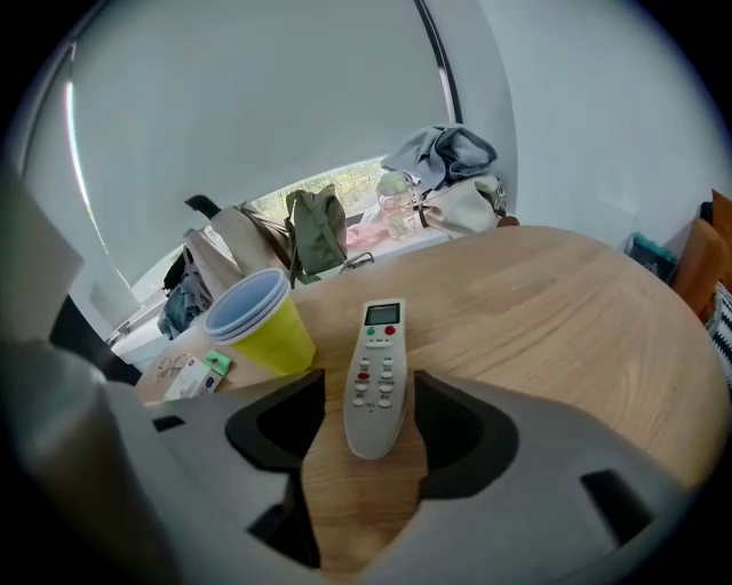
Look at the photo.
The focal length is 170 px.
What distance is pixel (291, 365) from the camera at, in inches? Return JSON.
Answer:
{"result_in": 5}
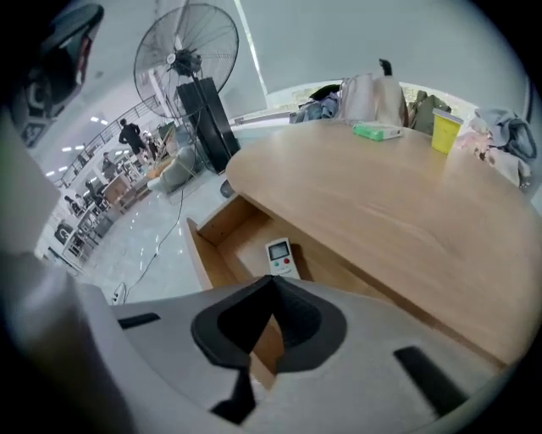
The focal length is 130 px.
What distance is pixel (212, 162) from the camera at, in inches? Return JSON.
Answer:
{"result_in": 53}
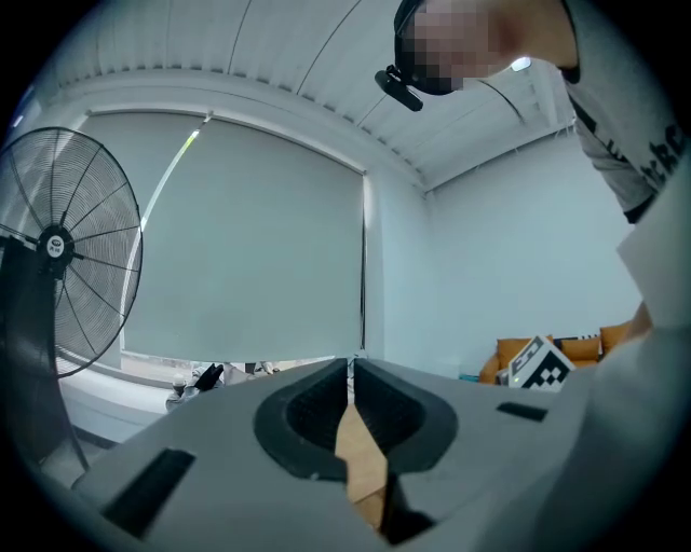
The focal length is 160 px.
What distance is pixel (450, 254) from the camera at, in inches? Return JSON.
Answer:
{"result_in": 72}
